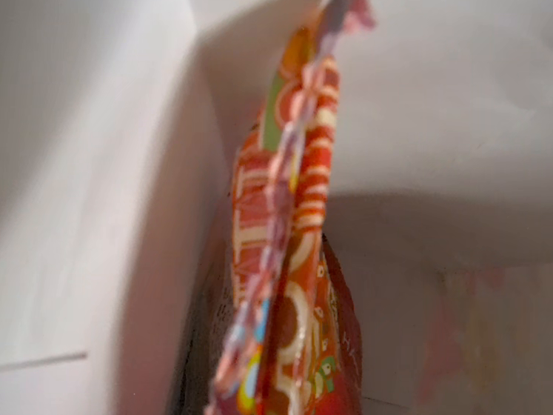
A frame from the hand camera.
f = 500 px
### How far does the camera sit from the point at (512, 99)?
The depth is 3.5 inches.

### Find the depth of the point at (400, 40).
About 3.2 inches.

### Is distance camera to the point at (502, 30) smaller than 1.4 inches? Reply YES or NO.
NO

